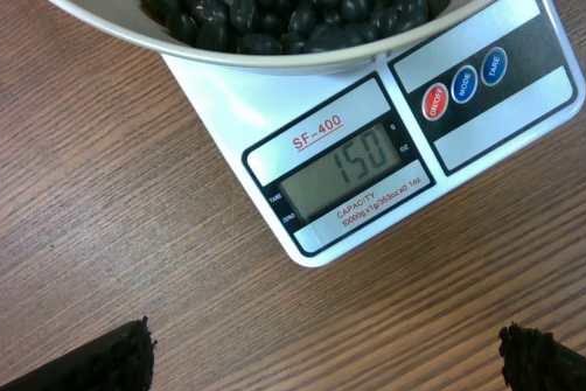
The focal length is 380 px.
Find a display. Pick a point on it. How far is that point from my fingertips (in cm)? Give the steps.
Where the fingertips would meet: at (333, 345), depth ≈ 9.5 cm
Display: at (332, 179), depth ≈ 16.5 cm
Ahead = object depth − fingertip depth = 16.5 − 9.5 = 7.0 cm
Right of the fingertips ≈ -0.1 cm
Down from the fingertips ≈ -4.8 cm
Straight-line distance = √(ahead² + right² + down²) = √(7.0² + (-0.1)² + (-4.8)²) = 8.5 cm
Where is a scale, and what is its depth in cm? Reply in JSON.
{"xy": [350, 145], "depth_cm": 16.3}
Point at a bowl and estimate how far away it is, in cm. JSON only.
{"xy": [127, 28], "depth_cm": 7.8}
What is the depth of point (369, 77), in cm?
15.8
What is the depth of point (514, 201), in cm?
18.6
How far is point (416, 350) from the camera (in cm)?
19.4
